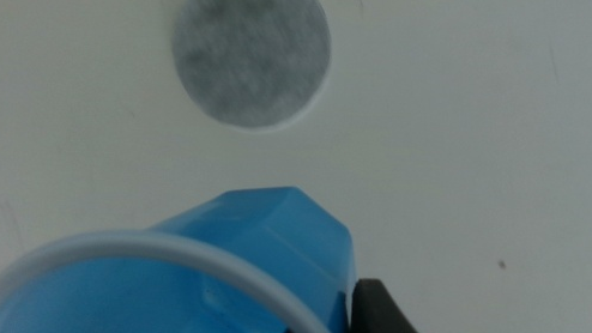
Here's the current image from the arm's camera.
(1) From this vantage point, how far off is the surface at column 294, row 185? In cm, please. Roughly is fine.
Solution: 30 centimetres
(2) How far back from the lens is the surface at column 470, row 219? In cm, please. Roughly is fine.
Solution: 29 centimetres
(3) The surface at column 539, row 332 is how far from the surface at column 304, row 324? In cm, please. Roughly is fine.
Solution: 24 centimetres
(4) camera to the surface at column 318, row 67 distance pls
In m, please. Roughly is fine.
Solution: 0.29 metres
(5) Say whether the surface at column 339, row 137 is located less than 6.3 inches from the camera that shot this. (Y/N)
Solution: N
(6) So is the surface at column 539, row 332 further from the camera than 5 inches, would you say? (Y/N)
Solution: Y
